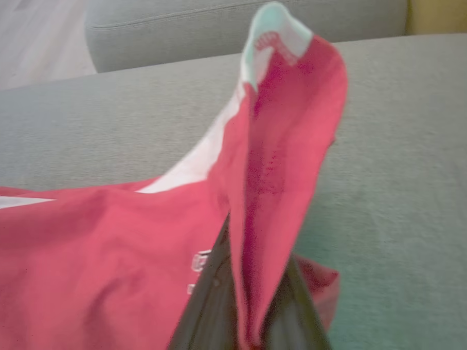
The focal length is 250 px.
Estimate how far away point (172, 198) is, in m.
0.168
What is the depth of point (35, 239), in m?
0.172
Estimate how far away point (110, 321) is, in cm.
13.9
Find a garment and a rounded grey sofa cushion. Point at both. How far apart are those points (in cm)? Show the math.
Garment: pixel (59, 269), depth ≈ 16.3 cm
Rounded grey sofa cushion: pixel (162, 21), depth ≈ 40.1 cm
Offset in the image plane ≈ 31.9 cm
Depth offset = 40.1 − 16.3 = 23.8 cm
Total distance = √(offset in the image plane² + depth offset²) = √(31.9² + 23.8²) = 39.8 cm
